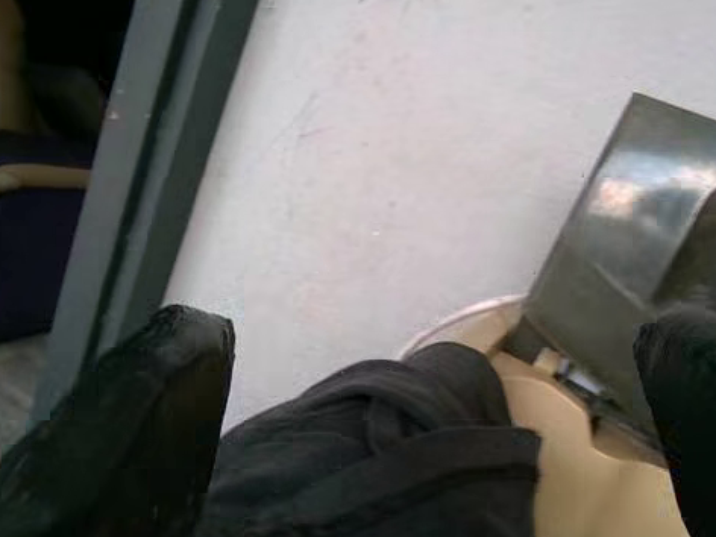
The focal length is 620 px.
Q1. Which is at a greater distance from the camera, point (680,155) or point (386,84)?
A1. Point (386,84)

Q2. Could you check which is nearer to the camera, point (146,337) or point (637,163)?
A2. Point (146,337)

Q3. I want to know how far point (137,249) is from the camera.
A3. 62.4 cm

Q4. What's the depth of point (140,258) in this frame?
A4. 62.7 cm

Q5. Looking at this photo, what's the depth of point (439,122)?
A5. 54.4 cm

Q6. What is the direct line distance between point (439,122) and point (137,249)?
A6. 32.3 cm

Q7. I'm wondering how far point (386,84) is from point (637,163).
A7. 28.9 cm

